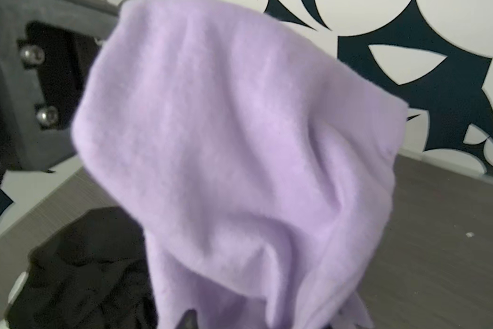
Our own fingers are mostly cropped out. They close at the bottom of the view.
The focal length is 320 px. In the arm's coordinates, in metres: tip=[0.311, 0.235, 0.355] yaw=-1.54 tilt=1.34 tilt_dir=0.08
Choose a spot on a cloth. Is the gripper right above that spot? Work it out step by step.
Cloth: pixel (235, 136)
Where the gripper would land: below the picture
Gap right in the picture: about 0.003 m
Gap up in the picture: about 0.031 m
Picture right, in the arm's axes = (cos(yaw), sin(yaw)) = (cos(-1.54), sin(-1.54)) = (0.031, -1.000)
Picture up, in the arm's axes = (-sin(yaw), cos(yaw)) = (1.000, 0.031)
Move = gap right * picture right + gap up * picture up = 0.003 * (0.031, -1.000) + 0.031 * (1.000, 0.031) = (0.031, -0.002) m
Goal = tip + move = (0.311, 0.235) + (0.031, -0.002) = (0.342, 0.233) m
Distance to move = sqrt(0.031^2 + (-0.002)^2) = 0.031 m
Lined up (within 0.02 m)? 0.031 >= 0.02, so no
